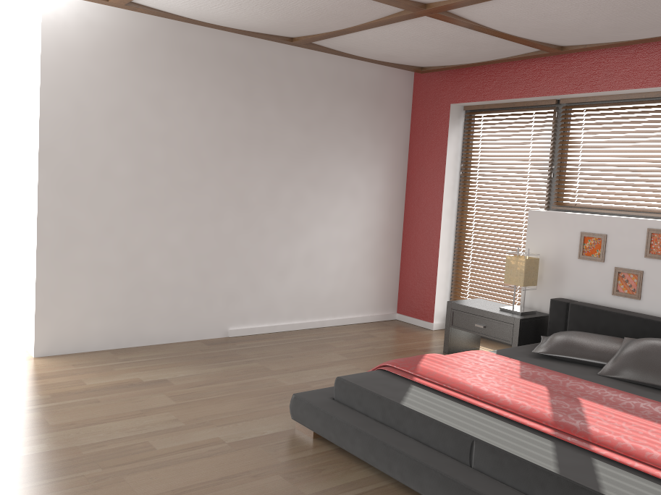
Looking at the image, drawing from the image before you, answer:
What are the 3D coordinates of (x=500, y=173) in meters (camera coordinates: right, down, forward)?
(1.51, -0.66, 5.72)

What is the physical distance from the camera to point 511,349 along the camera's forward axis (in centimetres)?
420

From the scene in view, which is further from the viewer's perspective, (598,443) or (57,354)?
(57,354)

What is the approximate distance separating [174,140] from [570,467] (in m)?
3.56

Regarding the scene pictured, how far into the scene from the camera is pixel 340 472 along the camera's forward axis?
294 centimetres

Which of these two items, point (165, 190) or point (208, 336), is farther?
point (208, 336)

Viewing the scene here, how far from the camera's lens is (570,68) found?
4.91 m

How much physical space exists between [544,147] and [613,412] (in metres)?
2.89

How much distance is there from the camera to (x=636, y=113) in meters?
4.68

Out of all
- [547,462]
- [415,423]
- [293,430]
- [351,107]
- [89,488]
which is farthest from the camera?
[351,107]

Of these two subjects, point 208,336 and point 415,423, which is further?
point 208,336

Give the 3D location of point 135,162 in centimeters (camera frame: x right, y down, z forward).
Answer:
(-142, -62, 464)

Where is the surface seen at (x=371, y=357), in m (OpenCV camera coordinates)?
(0.32, 0.85, 4.93)

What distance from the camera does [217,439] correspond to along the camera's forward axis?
3.21 metres

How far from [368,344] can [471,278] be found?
1.24 m

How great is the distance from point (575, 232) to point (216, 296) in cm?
281

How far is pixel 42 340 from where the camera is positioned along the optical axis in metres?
4.40

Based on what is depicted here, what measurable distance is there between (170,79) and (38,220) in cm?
139

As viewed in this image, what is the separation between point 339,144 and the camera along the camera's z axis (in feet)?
18.9

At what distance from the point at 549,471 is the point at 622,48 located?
11.2ft

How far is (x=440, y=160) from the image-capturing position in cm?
596

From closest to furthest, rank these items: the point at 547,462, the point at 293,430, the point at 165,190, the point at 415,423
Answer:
1. the point at 547,462
2. the point at 415,423
3. the point at 293,430
4. the point at 165,190

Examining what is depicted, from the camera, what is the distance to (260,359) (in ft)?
15.4
